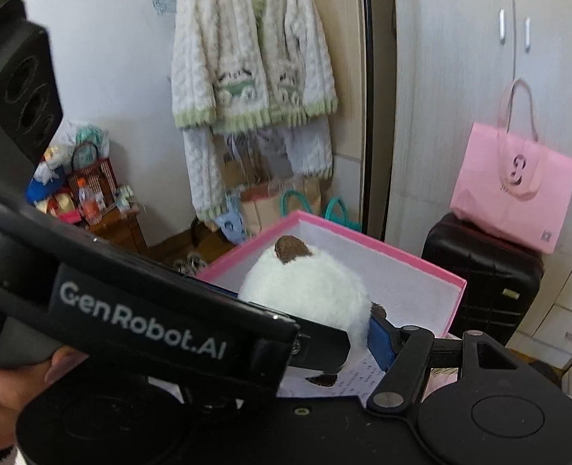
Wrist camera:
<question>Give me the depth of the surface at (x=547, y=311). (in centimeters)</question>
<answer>67 centimeters.</answer>
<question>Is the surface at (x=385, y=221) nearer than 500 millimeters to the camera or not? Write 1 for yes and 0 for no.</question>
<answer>0</answer>
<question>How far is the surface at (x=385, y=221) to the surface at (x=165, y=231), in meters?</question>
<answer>1.12 meters.</answer>
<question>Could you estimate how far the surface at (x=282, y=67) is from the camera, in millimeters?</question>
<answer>848 millimeters.</answer>
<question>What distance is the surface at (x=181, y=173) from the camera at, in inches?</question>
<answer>57 inches.</answer>
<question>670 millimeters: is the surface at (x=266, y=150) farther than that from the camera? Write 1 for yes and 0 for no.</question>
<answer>1</answer>
